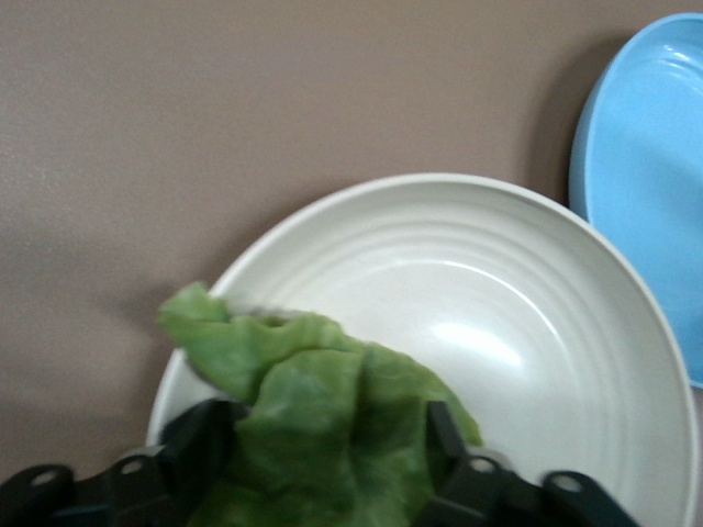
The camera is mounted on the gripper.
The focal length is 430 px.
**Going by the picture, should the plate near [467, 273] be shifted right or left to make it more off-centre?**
right

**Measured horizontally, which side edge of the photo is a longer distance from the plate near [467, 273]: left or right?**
left

